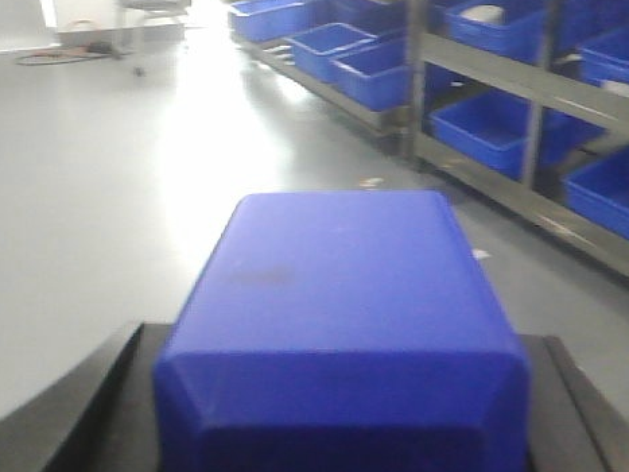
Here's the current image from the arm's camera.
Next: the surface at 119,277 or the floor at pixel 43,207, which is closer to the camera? the surface at 119,277
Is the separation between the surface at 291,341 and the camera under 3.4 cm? no
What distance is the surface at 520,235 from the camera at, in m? 2.144 m
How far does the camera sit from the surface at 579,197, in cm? 184.6 cm
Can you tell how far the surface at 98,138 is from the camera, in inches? 122.4 in
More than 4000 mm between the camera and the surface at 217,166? no
